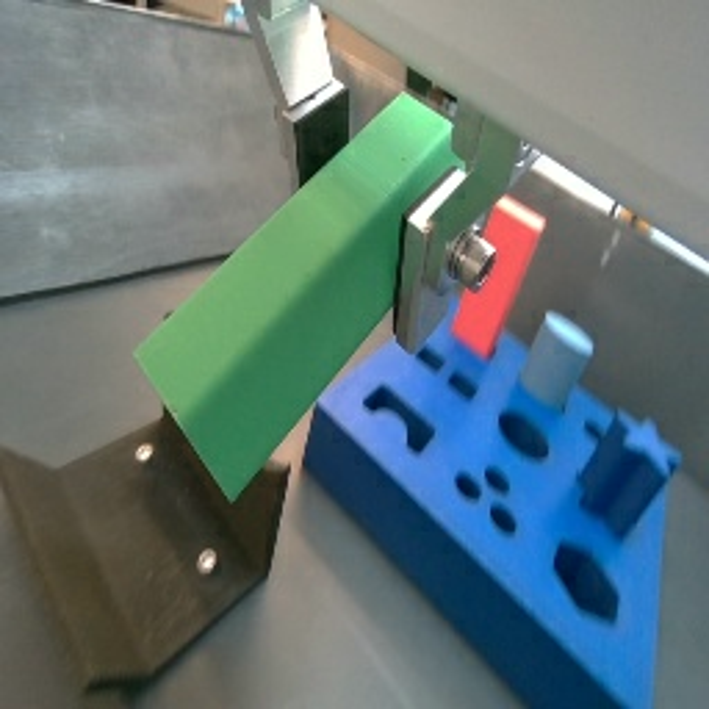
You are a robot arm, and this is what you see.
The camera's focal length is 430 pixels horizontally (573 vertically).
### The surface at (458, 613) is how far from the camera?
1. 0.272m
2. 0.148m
1.

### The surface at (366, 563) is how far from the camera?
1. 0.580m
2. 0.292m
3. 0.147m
2.

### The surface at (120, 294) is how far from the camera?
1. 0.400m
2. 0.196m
1.

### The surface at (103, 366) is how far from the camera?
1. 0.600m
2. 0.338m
2.

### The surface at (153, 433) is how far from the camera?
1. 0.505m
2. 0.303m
2.

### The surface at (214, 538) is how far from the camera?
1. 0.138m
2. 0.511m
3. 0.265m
3.

